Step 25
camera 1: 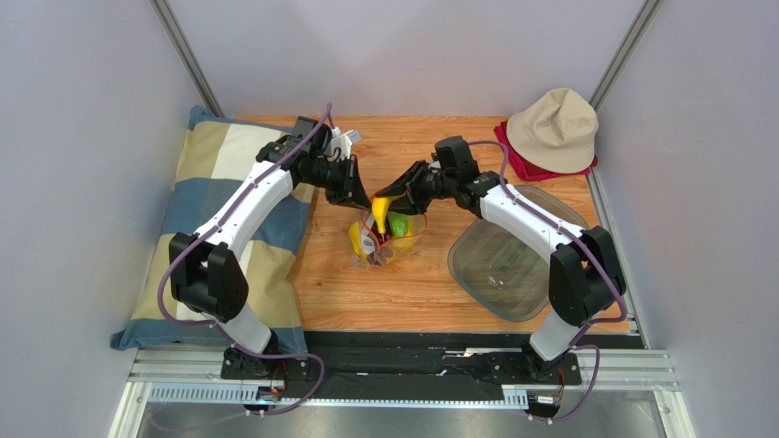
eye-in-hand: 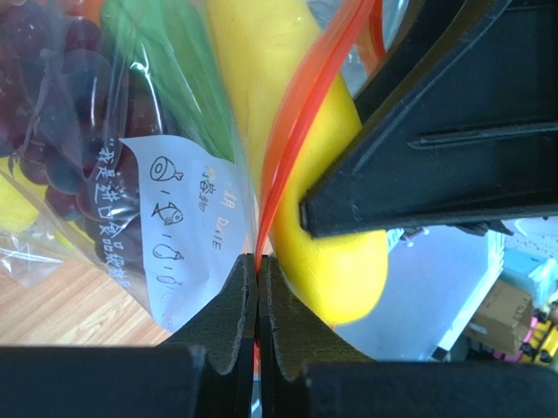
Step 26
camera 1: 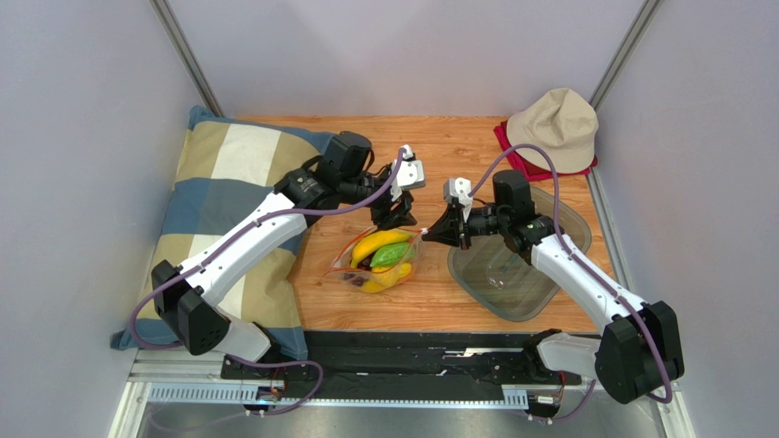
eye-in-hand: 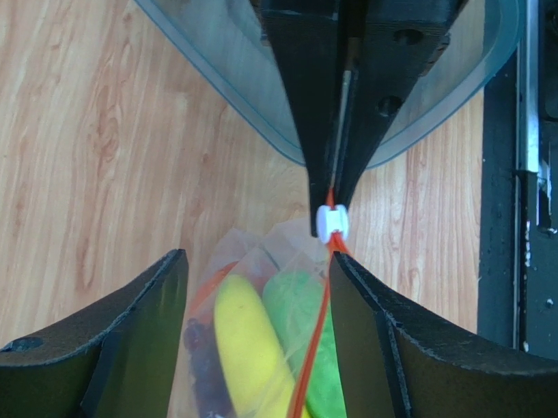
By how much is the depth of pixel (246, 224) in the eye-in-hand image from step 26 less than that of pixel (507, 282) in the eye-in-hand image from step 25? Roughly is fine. 317 cm
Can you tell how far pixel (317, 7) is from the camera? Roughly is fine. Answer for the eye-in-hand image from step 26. 12 cm
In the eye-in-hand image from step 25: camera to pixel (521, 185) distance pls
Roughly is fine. 13 cm
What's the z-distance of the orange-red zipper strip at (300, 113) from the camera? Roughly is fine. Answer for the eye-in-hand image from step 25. 13 cm
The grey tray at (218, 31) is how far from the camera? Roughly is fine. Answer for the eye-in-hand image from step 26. 46 cm
